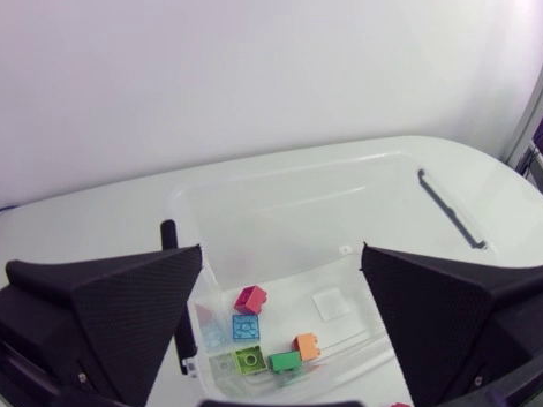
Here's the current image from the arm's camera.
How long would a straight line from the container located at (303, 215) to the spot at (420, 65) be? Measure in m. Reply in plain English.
Measured in 3D, the distance from the container located at (303, 215) to the spot at (420, 65) is 0.54 metres.
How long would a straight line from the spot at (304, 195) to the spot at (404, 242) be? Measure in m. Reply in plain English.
Measured in 3D, the distance from the spot at (304, 195) to the spot at (404, 242) is 0.16 metres.
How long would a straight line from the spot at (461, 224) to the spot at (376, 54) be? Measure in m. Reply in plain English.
Measured in 3D, the distance from the spot at (461, 224) to the spot at (376, 54) is 0.42 metres.
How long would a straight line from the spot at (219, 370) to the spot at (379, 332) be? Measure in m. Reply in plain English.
Measured in 3D, the distance from the spot at (219, 370) to the spot at (379, 332) is 0.24 metres.
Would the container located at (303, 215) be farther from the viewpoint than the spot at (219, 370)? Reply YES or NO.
YES
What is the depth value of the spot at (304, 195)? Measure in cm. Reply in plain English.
From the viewpoint of this photo, the spot at (304, 195) is 27 centimetres away.
